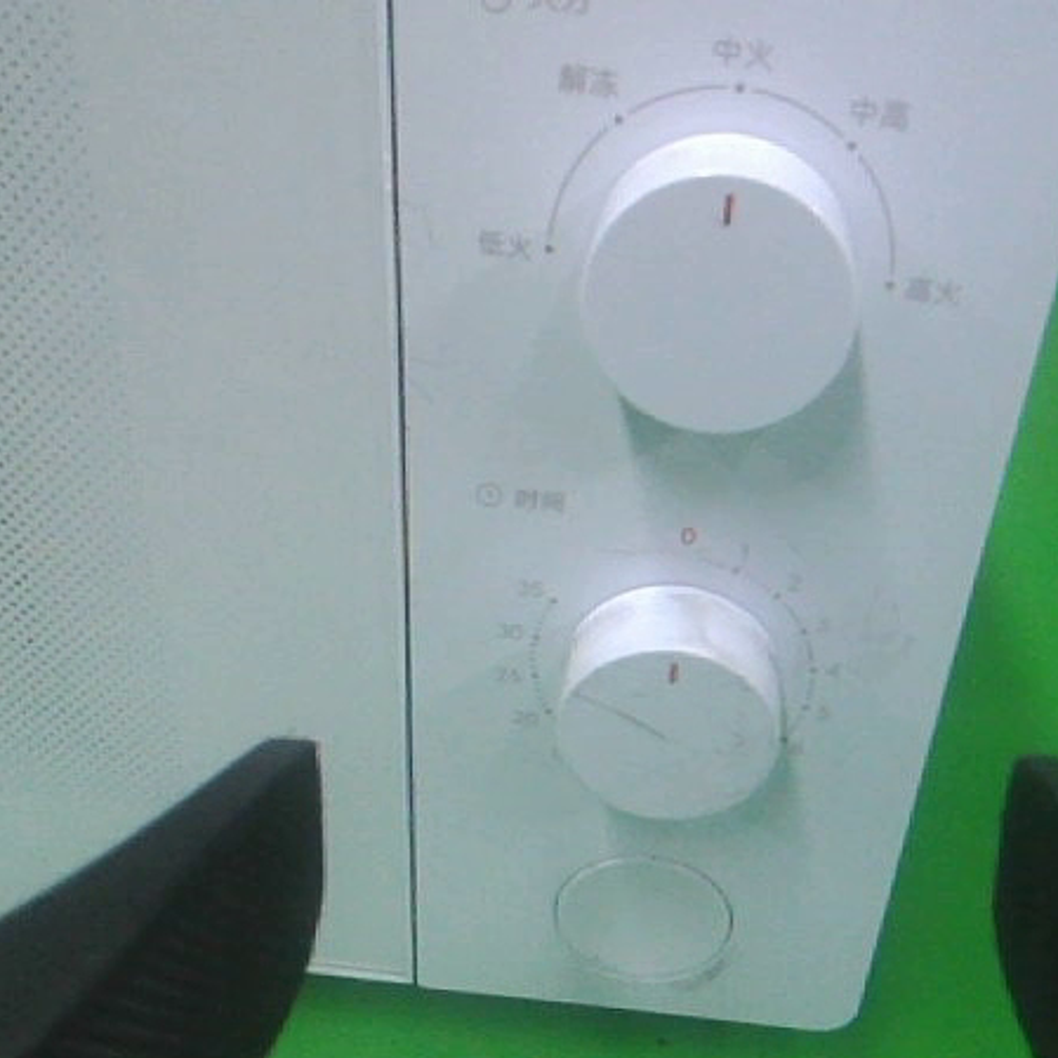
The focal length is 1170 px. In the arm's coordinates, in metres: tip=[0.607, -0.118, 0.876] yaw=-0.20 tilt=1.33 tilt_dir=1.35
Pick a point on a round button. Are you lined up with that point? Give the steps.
Round button: pixel (646, 922)
Spot straight below the gripper: below the picture
Error right in the picture ≈ 0.007 m
Error up in the picture ≈ 0.068 m
Picture right, in the arm's axes = (cos(yaw), sin(yaw)) = (cos(-0.20), sin(-0.20)) = (0.980, -0.199)
Picture up, in the arm's axes = (-sin(yaw), cos(yaw)) = (0.199, 0.980)
Move = error right × picture right + error up × picture up = 0.007 × (0.980, -0.199) + 0.068 × (0.199, 0.980) = (0.020, 0.065) m
Goal = tip + move = (0.607, -0.118) + (0.020, 0.065) = (0.627, -0.053) m
Distance to move = √(0.020² + 0.065²) = 0.068 m
Lined up (within 0.02 m)? 0.068 ≥ 0.02, so no
